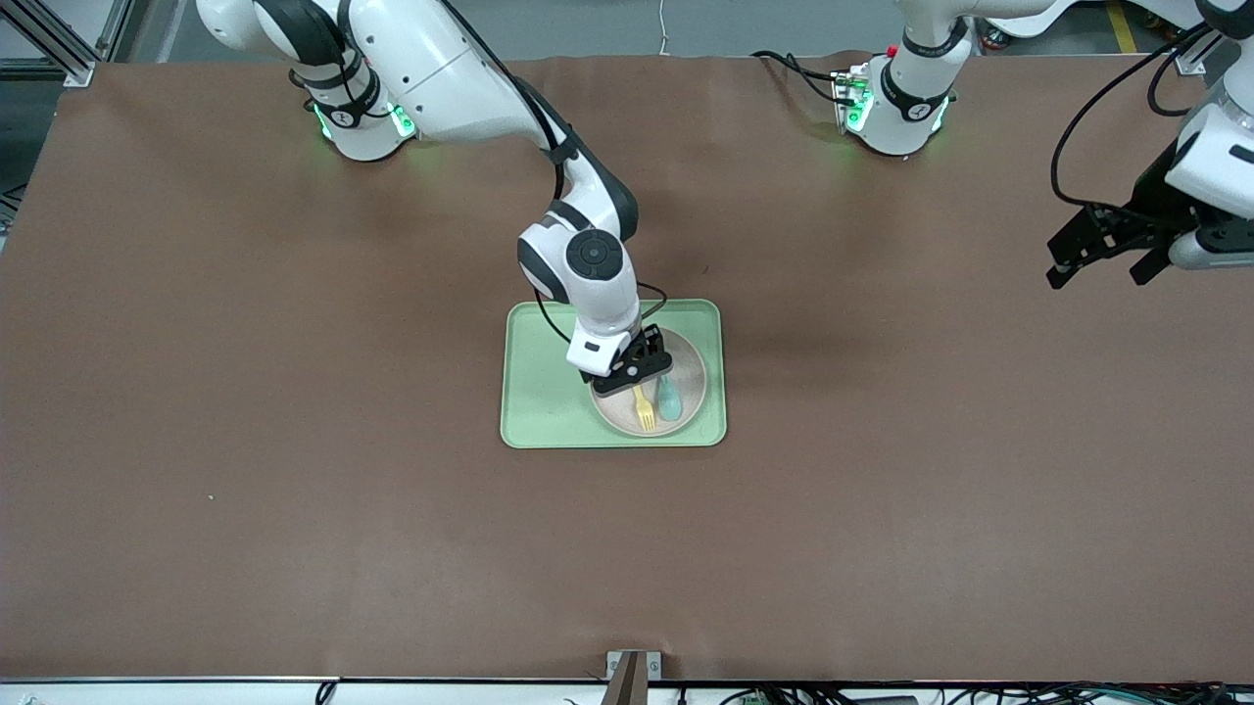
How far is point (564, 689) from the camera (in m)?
0.966
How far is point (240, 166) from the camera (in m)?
1.307
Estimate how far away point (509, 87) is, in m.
0.757
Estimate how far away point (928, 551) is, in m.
1.019
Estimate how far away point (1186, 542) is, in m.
1.011
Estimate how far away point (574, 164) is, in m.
0.837
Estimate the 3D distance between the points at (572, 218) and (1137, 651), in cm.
104.0
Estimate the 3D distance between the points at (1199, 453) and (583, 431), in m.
1.015
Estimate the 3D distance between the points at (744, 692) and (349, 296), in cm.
95.5
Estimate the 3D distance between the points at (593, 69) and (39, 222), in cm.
113.2
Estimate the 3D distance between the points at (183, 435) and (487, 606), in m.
0.608
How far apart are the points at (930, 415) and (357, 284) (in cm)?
105.4
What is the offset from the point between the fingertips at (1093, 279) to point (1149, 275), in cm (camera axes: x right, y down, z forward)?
4.5, -0.2, -1.7
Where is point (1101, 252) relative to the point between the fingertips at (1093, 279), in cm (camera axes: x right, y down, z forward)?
-3.9, -1.9, -6.4
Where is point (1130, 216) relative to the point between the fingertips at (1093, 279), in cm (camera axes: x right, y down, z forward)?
-3.3, -4.7, -9.1
